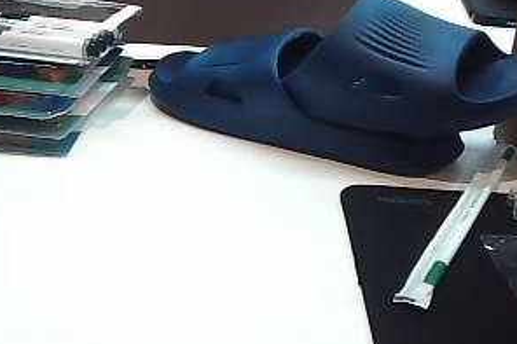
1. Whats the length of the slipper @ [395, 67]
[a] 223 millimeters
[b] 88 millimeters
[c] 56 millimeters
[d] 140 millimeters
[d]
